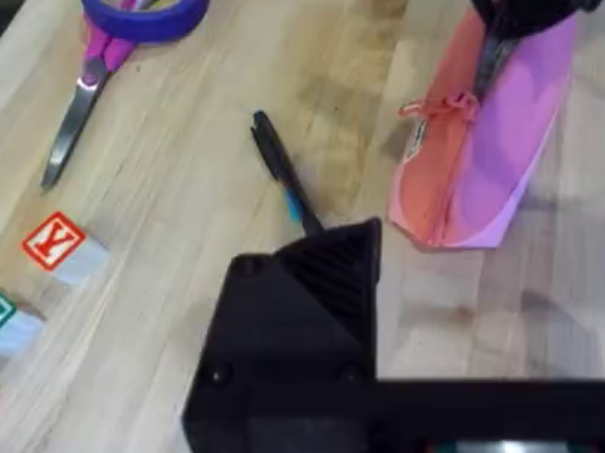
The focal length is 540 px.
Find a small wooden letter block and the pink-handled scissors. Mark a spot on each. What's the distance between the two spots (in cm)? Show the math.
Small wooden letter block: at (69, 254), depth ≈ 32.6 cm
Pink-handled scissors: at (109, 49), depth ≈ 41.9 cm
Difference across the image ≈ 14.8 cm
Depth difference = 41.9 − 32.6 = 9.3 cm
Distance = √(difference across the image² + depth difference²) = √(14.8² + 9.3²) = 17.5 cm
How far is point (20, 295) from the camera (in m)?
0.346
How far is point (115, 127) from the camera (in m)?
0.401
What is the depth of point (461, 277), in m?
0.351
